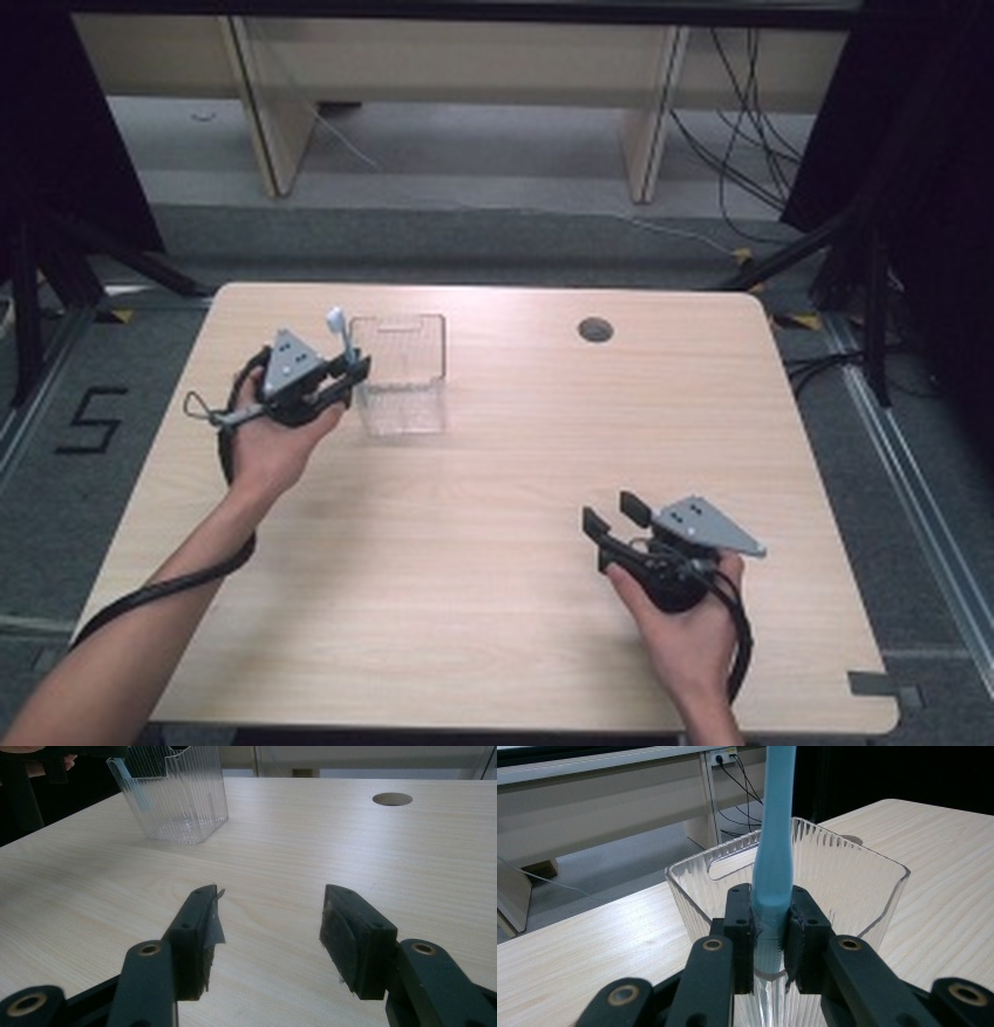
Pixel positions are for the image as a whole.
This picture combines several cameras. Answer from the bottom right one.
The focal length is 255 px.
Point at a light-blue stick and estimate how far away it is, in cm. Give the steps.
Position in the image: (775, 841)
Opposite edges: (756, 859), (791, 860)
Size in pixels = √((791 − 756)² + (860 − 859)²) = 35 px
Real size ≈ 1.1 cm
Distance = focal length × real size ÷ size in pixels = 255 × 1.1 ÷ 35 = 8.0 cm
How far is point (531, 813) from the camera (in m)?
1.160
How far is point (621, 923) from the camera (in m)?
0.292
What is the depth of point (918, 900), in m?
0.280
